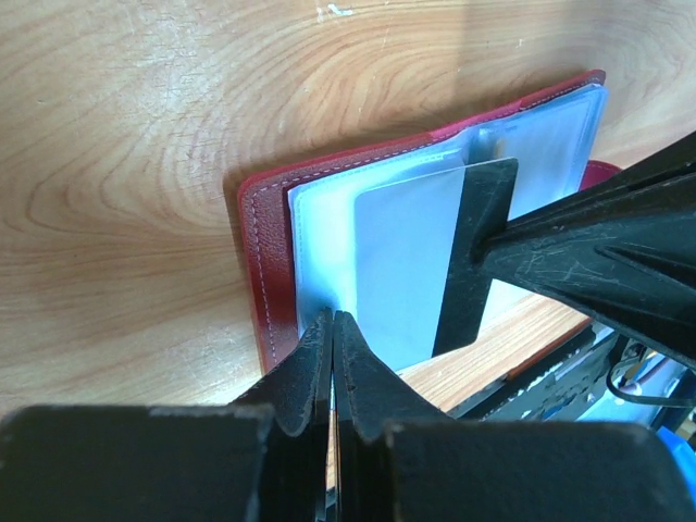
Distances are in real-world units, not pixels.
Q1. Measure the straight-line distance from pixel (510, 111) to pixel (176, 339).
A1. 127 mm.

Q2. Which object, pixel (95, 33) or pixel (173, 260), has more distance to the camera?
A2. Pixel (173, 260).

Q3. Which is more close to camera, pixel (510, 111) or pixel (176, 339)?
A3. Pixel (176, 339).

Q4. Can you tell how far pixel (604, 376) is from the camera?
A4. 431 mm.

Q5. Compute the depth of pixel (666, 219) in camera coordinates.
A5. 128 mm.

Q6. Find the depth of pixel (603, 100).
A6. 189 mm.

